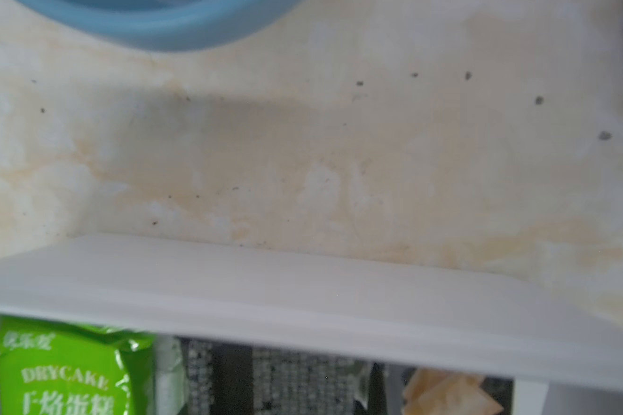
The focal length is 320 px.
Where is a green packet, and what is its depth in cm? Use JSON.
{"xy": [74, 372], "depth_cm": 9.2}
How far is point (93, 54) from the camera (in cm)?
11.1
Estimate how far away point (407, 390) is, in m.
0.099
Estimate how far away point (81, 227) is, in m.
0.122
